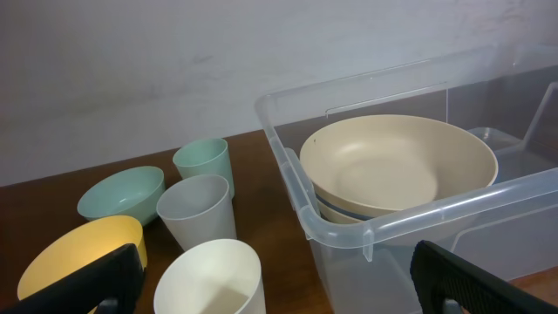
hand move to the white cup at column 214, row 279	Left by 0.06 m, down by 0.13 m and forward by 0.10 m
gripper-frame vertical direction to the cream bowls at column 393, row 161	Down
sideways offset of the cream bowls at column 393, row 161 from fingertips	Right by 0.16 m
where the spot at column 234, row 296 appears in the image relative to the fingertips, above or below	Below
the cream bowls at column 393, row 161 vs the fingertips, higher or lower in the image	Higher
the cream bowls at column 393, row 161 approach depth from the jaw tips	0.28 m
